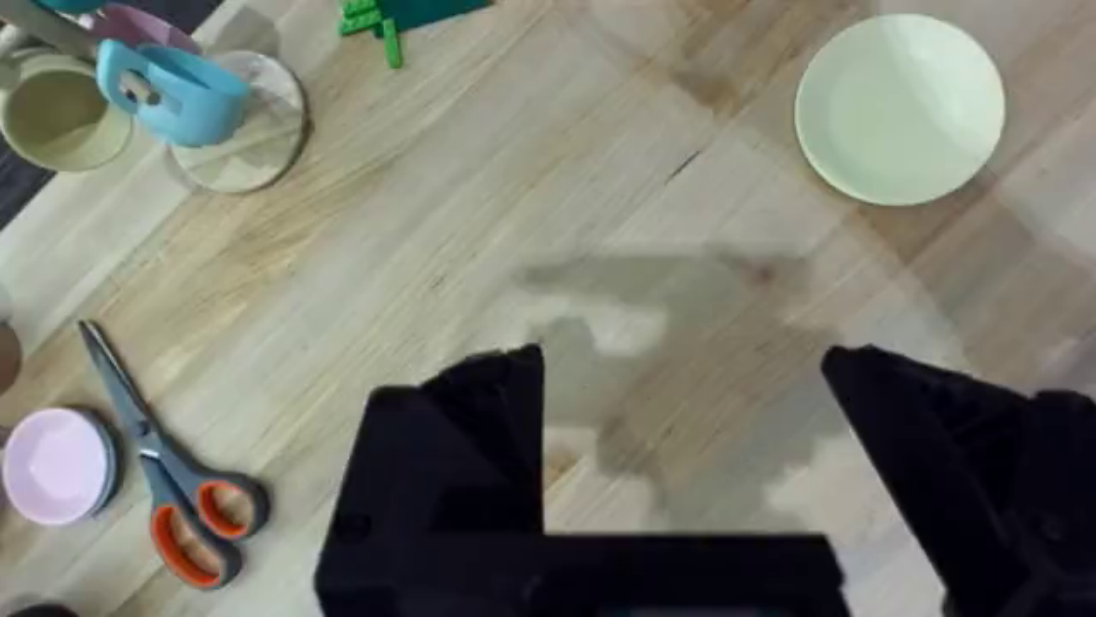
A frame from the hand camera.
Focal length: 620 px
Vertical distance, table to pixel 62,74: 135 mm
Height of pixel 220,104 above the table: 99 mm
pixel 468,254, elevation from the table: 0 mm
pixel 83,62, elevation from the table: 131 mm
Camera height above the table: 395 mm
